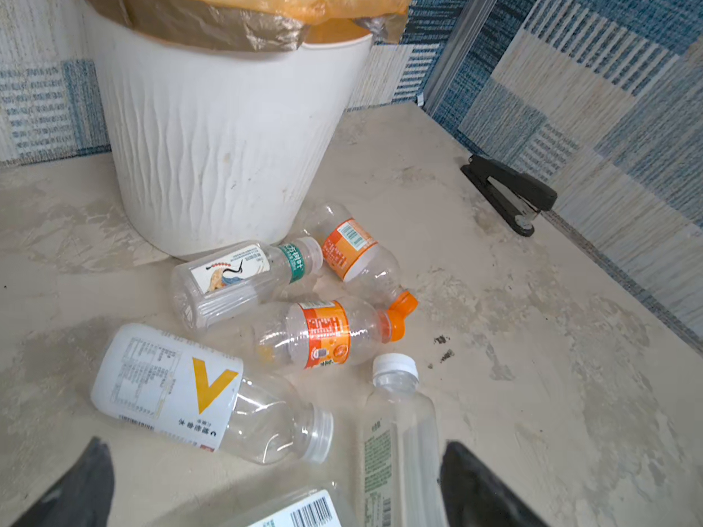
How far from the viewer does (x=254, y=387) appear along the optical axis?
286 millimetres

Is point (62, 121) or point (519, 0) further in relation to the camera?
point (519, 0)

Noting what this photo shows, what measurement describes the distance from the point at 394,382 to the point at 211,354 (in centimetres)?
16.5

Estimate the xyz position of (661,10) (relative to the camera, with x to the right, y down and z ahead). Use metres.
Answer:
(0.402, -0.317, 0.582)

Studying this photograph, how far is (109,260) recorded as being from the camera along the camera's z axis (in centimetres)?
35.6

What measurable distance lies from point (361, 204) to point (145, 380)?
38.1cm

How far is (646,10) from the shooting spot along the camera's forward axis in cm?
59.1

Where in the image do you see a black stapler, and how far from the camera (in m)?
[512,196], 0.662 m

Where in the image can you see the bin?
[225,150]

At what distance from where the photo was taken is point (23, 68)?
34.0 centimetres

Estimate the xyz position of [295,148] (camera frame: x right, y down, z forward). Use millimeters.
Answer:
(-50, -92, 314)

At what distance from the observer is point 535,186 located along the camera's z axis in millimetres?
623

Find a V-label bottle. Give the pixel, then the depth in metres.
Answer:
[178, 384], 0.258 metres

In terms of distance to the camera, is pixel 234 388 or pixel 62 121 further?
pixel 62 121

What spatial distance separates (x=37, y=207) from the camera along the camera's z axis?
356mm

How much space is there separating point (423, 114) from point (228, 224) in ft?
1.875

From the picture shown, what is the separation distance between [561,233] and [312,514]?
648 mm

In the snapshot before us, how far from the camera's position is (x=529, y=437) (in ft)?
1.429

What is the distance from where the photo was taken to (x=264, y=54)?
0.228m

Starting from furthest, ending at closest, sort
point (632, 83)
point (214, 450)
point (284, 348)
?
1. point (632, 83)
2. point (284, 348)
3. point (214, 450)
